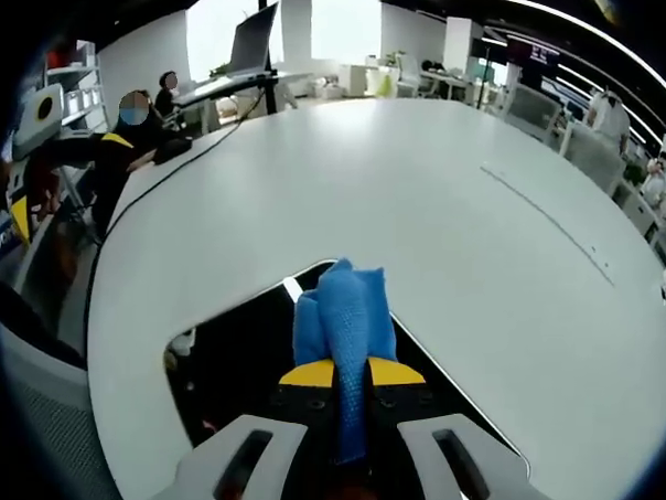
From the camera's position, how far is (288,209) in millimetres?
232

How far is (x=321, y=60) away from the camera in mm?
3466

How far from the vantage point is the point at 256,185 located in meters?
0.267

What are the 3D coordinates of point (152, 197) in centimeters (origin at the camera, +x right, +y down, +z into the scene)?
(-28.7, -8.6, 28.2)

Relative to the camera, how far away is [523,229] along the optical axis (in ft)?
0.682

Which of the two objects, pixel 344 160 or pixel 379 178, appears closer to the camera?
pixel 379 178

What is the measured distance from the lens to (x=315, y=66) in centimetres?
354.0

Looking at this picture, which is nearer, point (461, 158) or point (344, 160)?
point (344, 160)

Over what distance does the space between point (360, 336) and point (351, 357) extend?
0.012 metres

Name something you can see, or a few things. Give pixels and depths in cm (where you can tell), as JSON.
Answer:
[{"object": "blue cloth", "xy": [344, 310], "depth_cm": 11.8}, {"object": "mirror", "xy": [250, 352]}]

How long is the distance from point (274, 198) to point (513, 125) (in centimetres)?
191.3

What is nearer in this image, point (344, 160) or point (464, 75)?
point (344, 160)

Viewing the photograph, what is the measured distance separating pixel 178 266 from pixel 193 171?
8.48 inches

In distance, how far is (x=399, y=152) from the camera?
32.1 centimetres

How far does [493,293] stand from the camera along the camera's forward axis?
0.514 ft

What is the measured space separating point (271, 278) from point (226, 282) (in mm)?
39

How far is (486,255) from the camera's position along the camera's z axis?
0.602 ft

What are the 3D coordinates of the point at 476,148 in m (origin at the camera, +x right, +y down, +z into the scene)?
(0.281, -0.203, 0.365)
